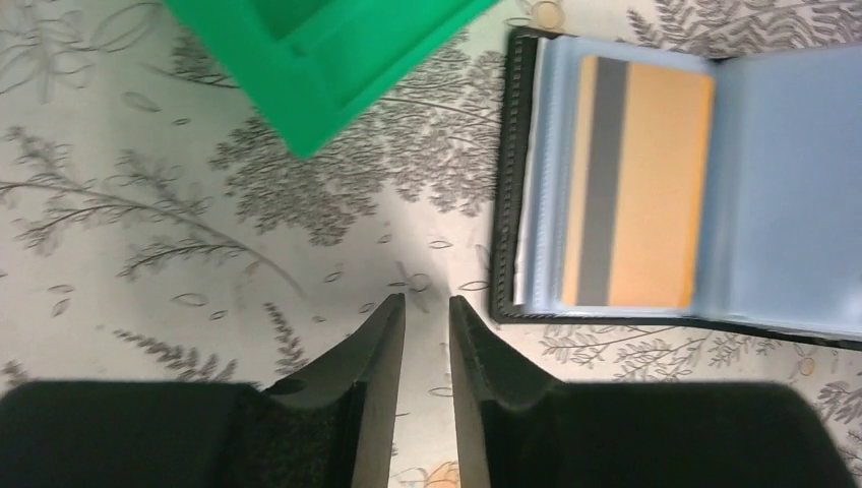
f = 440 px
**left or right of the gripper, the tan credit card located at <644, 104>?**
Right.

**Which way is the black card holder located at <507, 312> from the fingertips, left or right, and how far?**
2.9 cm right.

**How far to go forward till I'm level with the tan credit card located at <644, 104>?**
5.5 cm.

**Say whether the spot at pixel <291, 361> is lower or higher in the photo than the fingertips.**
Lower.

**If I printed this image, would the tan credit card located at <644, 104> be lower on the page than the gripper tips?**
No.

